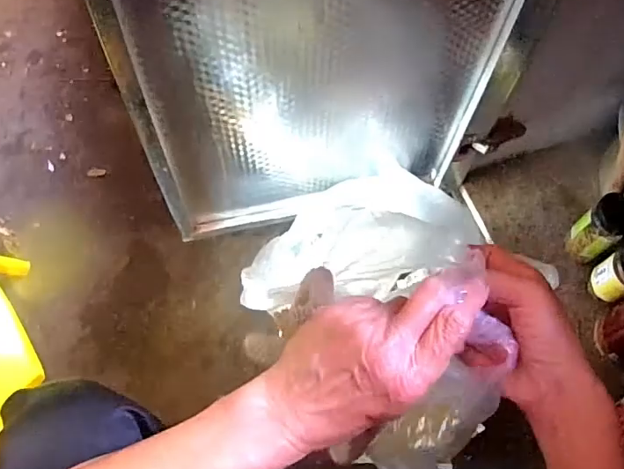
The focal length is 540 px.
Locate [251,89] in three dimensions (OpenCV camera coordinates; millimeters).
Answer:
(-78, -186, 675)

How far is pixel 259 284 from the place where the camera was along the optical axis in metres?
0.43

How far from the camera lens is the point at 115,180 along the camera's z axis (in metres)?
0.89

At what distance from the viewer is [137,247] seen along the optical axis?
2.765ft

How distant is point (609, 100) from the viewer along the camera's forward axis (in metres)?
0.71

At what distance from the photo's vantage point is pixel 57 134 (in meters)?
0.93

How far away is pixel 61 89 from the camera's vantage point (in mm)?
971

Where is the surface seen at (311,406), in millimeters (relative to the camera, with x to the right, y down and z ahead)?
(-1, 97, 294)

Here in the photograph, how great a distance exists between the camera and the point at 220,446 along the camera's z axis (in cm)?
28.4

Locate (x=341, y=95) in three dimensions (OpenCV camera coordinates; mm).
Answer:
(38, -183, 696)

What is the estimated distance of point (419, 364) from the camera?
0.28 meters

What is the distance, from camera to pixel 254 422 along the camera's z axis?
29.1 centimetres

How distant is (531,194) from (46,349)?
0.79 m

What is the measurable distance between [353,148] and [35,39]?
0.81 metres
